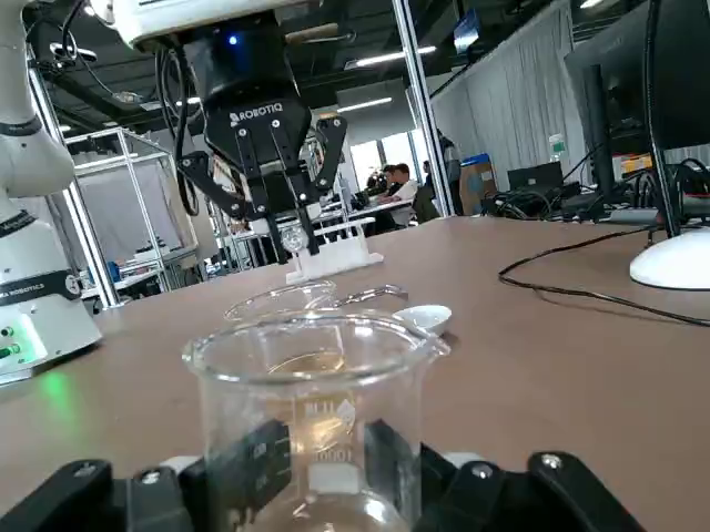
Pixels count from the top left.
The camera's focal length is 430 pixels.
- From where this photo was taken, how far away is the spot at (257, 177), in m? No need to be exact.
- Roughly 0.29 m
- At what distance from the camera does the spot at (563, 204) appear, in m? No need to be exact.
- Roughly 1.00 m
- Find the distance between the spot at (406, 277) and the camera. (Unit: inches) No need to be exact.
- Roughly 29 in
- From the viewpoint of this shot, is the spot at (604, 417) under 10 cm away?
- No
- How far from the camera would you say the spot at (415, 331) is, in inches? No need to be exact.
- Roughly 5 in
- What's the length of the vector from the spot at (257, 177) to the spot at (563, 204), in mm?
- Roughly 897 mm
